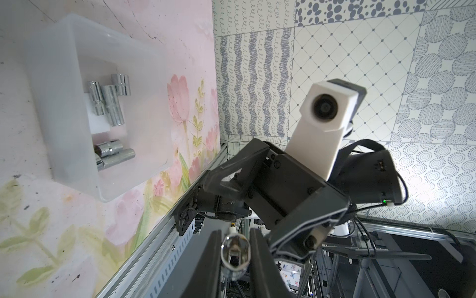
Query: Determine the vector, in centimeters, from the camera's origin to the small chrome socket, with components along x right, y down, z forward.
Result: (0.0, 4.5, 7.5)
